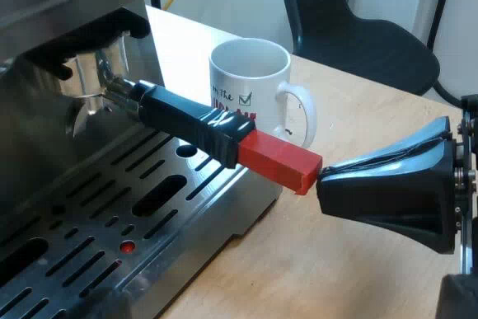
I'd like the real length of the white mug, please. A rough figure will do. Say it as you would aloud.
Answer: twelve centimetres
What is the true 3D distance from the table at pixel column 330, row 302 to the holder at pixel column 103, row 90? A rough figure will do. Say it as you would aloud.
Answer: twenty-three centimetres
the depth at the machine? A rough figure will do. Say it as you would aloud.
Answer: thirty-nine centimetres
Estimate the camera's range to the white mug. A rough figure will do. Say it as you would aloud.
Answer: forty-seven centimetres
